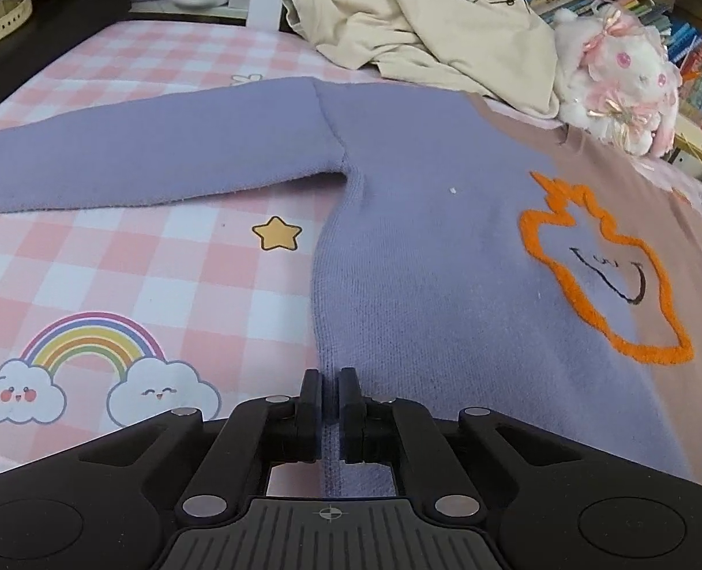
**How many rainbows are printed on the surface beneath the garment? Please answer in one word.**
One

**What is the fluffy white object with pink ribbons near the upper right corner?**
It is a plush toy.

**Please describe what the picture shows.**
A black gripper is positioned at the edge of a purple and brown knitted sweater with an orange outlined design, which is spread out on a pink and white checked surface.

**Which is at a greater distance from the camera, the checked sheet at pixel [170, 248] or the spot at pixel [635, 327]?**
The spot at pixel [635, 327].

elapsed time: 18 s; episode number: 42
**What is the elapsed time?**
The elapsed time is 18 seconds.

